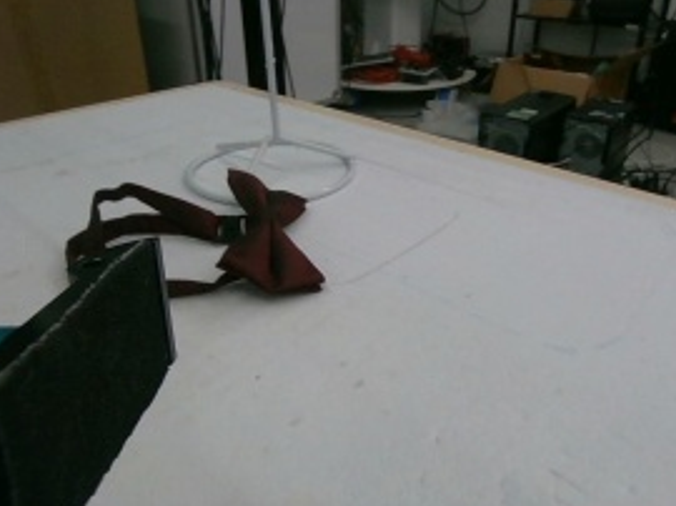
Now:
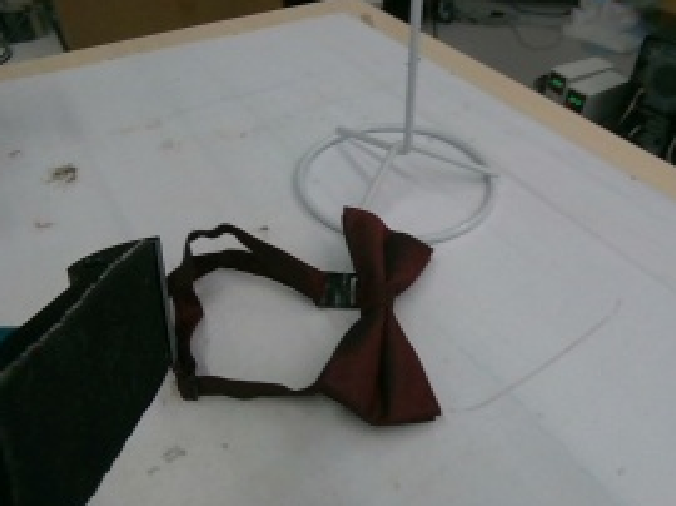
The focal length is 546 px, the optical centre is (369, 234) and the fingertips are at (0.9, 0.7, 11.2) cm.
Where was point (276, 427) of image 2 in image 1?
[189, 313]
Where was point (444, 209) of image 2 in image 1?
[313, 182]
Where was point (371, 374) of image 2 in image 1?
[264, 258]
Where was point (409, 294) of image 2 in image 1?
[291, 226]
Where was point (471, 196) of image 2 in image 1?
[335, 173]
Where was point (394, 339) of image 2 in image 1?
[280, 238]
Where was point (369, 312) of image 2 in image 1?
[258, 225]
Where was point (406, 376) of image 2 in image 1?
[293, 259]
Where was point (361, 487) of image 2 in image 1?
[265, 334]
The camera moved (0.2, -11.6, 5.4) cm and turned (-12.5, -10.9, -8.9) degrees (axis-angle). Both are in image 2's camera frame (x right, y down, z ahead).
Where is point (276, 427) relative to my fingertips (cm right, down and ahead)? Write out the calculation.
Same point in image 1: (189, 313)
Lens distortion: small
With the camera's turn undone = (189, 313) rotated by (12.5, 10.9, 8.9) degrees = (298, 173)
Shift in y = 173 - 427 = -254 px
Pixels from centre = 173 - 234 = -61 px
Depth = (focal length * move down - pixels from centre * move ahead) / shift = (546 * (-11.6) - (-61) * 5.4) / (-254) = (-6333.6 - (-329.4)) / (-254) = -6004.2 / (-254) = 23.6 cm
Right of the camera = (x - centre x) * depth / focal length = (276 - 369) * 23.6 / 546 = -4.0 cm
Down from the camera = (y - centre y) * depth / focal length = (427 - 234) * 23.6 / 546 = 8.3 cm
From the fingertips = (right, down, depth) - fingertips = (-4.0, 8.3, 23.6) - (0.9, 0.7, 11.2) = (-4.9, 7.6, 12.4) cm
Would the fingertips close on that exact spot? no
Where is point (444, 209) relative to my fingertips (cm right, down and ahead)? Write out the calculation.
Same point in image 1: (313, 182)
Lens distortion: small
With the camera's turn undone = (313, 182) rotated by (12.5, 10.9, 8.9) degrees = (436, 57)
Shift in y = 57 - 209 = -152 px
Pixels from centre = 57 - 234 = -177 px
Depth = (focal length * move down - pixels from centre * move ahead) / shift = (546 * (-11.6) - (-177) * 5.4) / (-152) = (-6333.6 - (-955.8)) / (-152) = -5377.8 / (-152) = 35.4 cm
Right of the camera = (x - centre x) * depth / focal length = (444 - 369) * 35.4 / 546 = 4.9 cm
Down from the camera = (y - centre y) * depth / focal length = (209 - 234) * 35.4 / 546 = -1.6 cm
From the fingertips = (right, down, depth) - fingertips = (4.9, -1.6, 35.4) - (0.9, 0.7, 11.2) = (4.0, -2.3, 24.2) cm
Would the fingertips close on that exact spot? no
